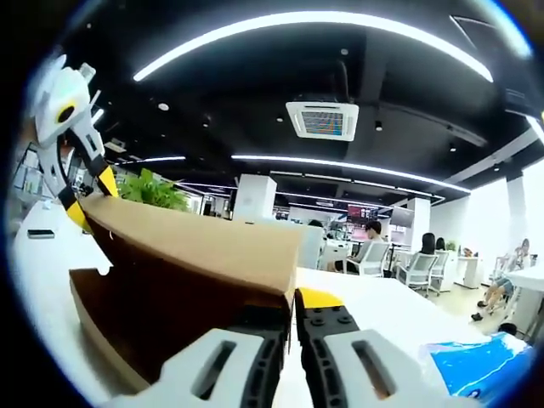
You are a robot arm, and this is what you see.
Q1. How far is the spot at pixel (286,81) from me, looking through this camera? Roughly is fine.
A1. 1.9 meters

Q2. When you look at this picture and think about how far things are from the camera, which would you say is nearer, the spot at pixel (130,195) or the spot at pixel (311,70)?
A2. The spot at pixel (130,195)

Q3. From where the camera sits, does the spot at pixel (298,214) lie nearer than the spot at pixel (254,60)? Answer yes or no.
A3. No

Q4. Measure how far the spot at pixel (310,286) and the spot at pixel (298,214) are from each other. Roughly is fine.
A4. 4.3 meters

